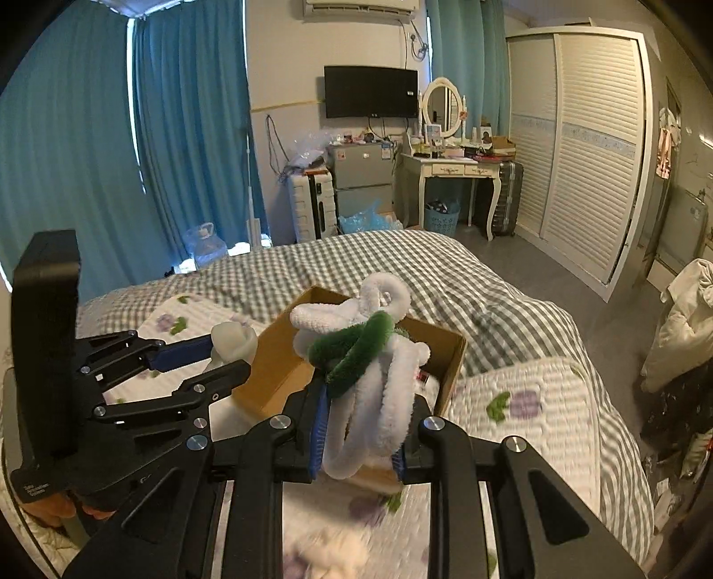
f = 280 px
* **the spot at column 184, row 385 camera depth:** 0.13 m
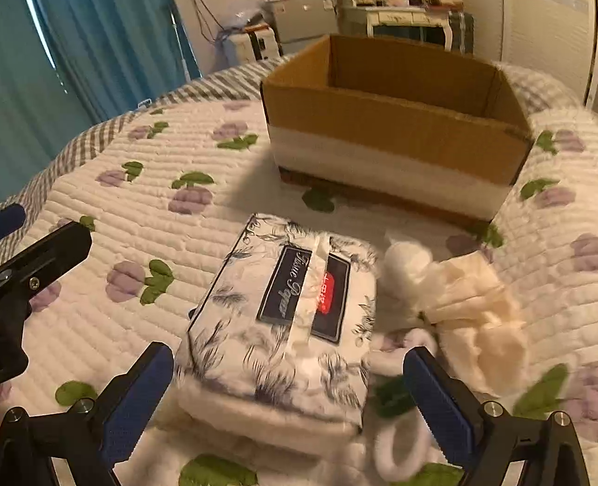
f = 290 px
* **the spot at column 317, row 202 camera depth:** 0.26 m
